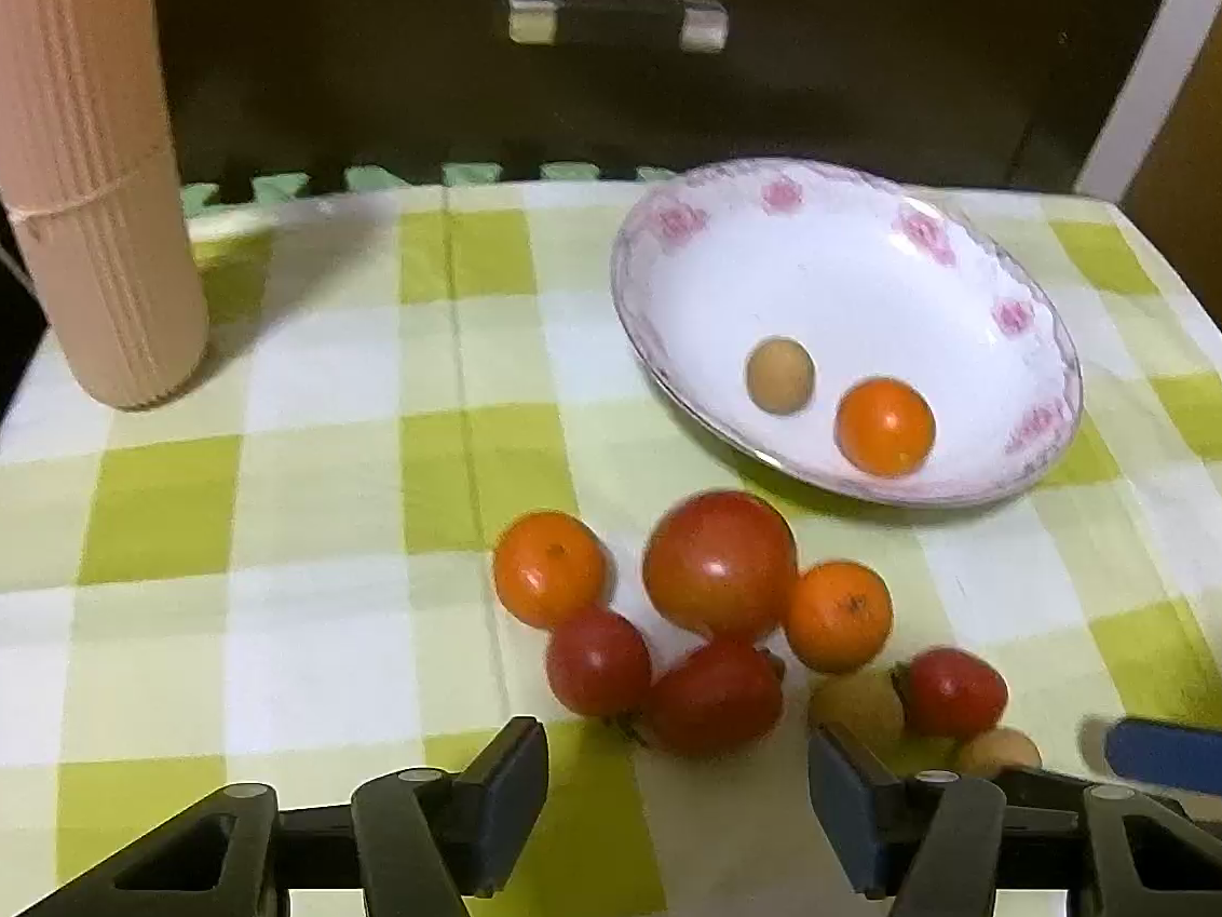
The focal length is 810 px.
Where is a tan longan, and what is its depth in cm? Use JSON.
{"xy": [781, 375], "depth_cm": 26.4}
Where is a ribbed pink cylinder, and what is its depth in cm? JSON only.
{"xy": [77, 132], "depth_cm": 14.6}
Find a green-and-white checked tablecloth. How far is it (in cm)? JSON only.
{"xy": [341, 472], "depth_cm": 24.3}
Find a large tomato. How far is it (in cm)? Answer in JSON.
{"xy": [721, 561], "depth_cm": 20.9}
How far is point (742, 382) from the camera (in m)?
0.282
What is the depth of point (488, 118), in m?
0.320
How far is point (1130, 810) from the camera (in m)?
0.084
